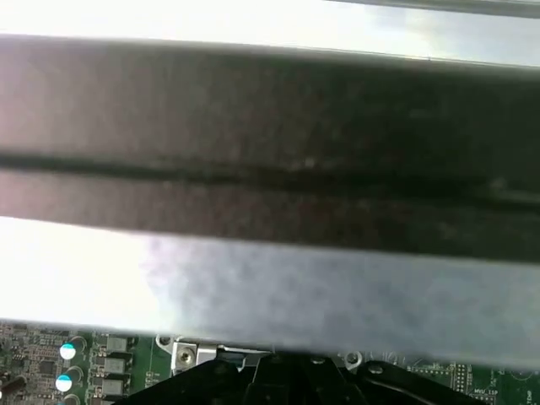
From the camera's point of view, is the spot at x=20, y=379 more than 9 centimeters away?
yes

I'm wondering how far the spot at x=114, y=389 is from the spot at x=188, y=346.
4.1 centimeters

Is distance camera to the spot at x=128, y=353 smaller than 7 centimeters?
no

Taking 7 centimeters as the threshold, is the spot at x=188, y=346 beyond it from the camera?
yes

Guess how far the spot at x=123, y=373 is from the lens.
16.3 centimeters

what is distance of the spot at x=115, y=345 to the camera
16.3 centimeters

